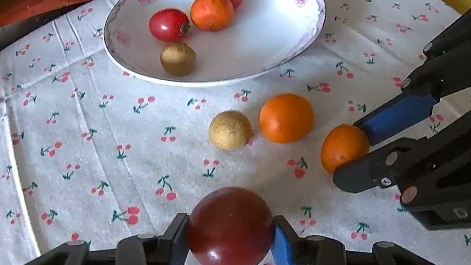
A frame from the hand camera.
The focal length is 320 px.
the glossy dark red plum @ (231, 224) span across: 4.0 cm
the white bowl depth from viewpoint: 26.4 cm
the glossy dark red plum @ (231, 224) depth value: 13.4 cm
